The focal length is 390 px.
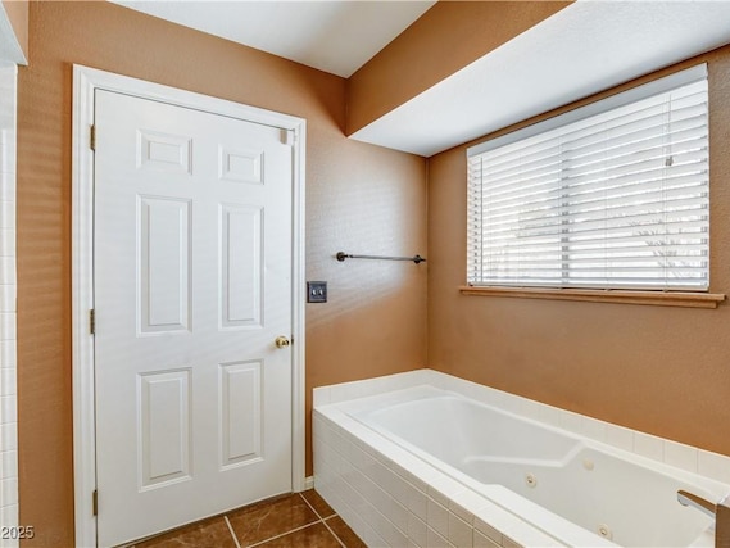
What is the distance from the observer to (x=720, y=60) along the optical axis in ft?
4.49

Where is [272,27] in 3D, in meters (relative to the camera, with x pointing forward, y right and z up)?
(1.85, -0.44, 1.17)

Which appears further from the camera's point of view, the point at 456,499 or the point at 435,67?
the point at 435,67

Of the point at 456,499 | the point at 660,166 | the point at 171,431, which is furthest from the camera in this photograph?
the point at 171,431

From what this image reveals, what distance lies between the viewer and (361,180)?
2.37 meters

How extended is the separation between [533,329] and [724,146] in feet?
3.44

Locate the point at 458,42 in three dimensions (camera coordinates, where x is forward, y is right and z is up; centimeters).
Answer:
(155, 38, 93)

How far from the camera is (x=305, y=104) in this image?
2.18m

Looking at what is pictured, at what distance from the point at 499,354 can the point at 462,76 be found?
1434 mm

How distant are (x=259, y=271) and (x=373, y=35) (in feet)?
4.30

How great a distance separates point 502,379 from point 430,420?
48 centimetres

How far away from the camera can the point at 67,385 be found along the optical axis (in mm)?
1619

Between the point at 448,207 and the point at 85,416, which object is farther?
the point at 448,207

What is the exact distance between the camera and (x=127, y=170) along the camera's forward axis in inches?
67.5

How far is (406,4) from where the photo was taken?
1.69m

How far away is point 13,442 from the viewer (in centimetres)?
152

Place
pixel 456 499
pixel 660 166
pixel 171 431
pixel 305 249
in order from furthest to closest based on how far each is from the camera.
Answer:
pixel 305 249 → pixel 171 431 → pixel 660 166 → pixel 456 499

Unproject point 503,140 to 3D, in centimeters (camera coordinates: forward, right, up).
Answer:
(214, 77, 74)

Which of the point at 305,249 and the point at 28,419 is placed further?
the point at 305,249

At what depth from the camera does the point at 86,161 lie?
1637mm

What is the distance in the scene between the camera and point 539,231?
200 centimetres

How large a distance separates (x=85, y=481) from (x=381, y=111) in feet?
7.05

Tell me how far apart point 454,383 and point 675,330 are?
125cm
